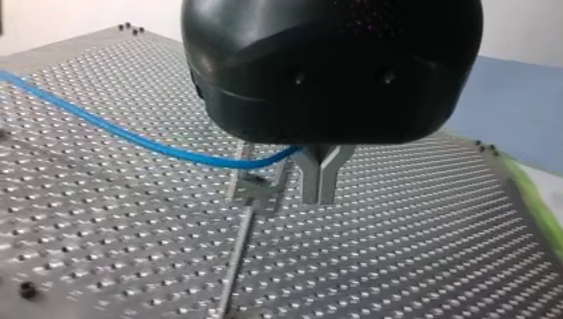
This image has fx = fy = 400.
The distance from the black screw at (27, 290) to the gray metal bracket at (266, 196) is 175mm.
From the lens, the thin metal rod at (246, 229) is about 263mm away.
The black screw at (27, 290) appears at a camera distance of 269mm.
